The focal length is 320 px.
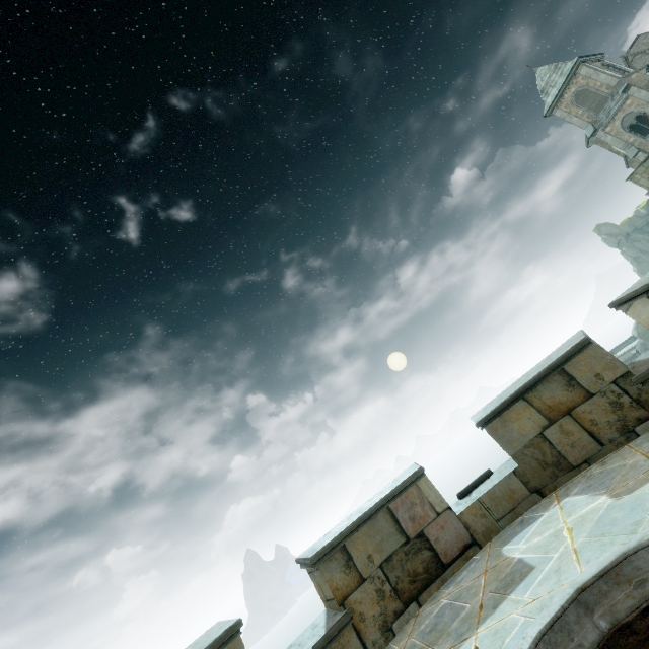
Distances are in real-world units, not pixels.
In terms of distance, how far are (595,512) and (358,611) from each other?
3393 millimetres

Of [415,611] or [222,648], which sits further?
[415,611]

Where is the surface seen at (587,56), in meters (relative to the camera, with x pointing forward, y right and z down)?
(35.28, 28.61, -29.16)

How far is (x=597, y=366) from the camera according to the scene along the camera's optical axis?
494 cm

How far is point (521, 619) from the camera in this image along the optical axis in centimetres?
300

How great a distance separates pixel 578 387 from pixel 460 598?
3495 mm

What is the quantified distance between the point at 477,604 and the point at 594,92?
164 ft

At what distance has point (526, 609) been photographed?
307 cm

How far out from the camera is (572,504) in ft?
14.1

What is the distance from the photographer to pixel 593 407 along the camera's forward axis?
497 cm

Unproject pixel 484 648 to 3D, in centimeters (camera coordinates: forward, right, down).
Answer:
(301, 148, 301)

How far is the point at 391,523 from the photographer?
5367 mm

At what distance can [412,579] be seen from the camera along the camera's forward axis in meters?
4.99

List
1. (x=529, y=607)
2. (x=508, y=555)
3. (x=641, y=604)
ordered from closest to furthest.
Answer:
(x=641, y=604), (x=529, y=607), (x=508, y=555)

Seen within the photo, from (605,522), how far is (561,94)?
165ft

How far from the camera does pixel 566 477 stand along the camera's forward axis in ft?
16.7

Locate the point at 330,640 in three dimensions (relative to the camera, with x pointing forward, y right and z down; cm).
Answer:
(432, 7, 421)

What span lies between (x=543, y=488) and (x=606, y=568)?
9.13ft

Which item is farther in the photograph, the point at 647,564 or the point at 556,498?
the point at 556,498

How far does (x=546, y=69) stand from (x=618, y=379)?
51.0 m

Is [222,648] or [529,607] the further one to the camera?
[222,648]

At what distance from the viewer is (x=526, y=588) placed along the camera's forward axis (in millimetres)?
3363

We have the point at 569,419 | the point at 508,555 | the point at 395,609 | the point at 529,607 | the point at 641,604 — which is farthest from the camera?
the point at 569,419
